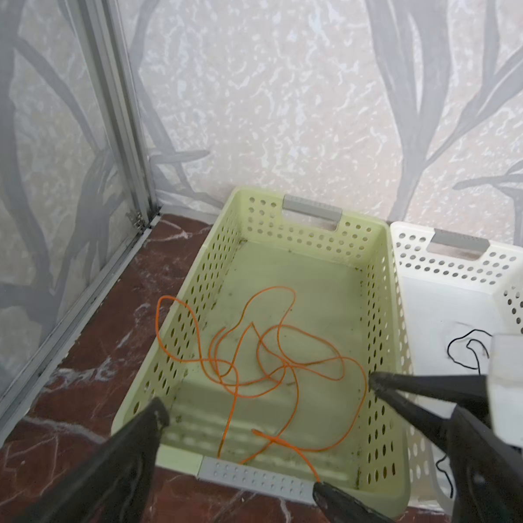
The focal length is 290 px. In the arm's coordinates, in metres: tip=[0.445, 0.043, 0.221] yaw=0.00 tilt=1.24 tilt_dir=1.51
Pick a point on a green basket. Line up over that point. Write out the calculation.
Green basket: pixel (259, 251)
Going straight down, the gripper lands at: (262, 496)
Offset right in the picture ≈ -0.022 m
Offset up in the picture ≈ 0.278 m
Picture right, in the arm's axes = (cos(yaw), sin(yaw)) = (cos(0.00), sin(0.00)) = (1.000, 0.000)
Picture up, in the arm's axes = (-sin(yaw), cos(yaw)) = (0.000, 1.000)
Move = offset right × picture right + offset up × picture up = -0.022 × (1.000, 0.000) + 0.278 × (0.000, 1.000) = (-0.022, 0.278) m
Goal = tip + move = (0.445, 0.043) + (-0.022, 0.278) = (0.423, 0.321) m
Distance to move = √((-0.022)² + 0.278²) = 0.279 m
Lined up before moving (within 0.02 m)? 0.279 ≥ 0.02, so no
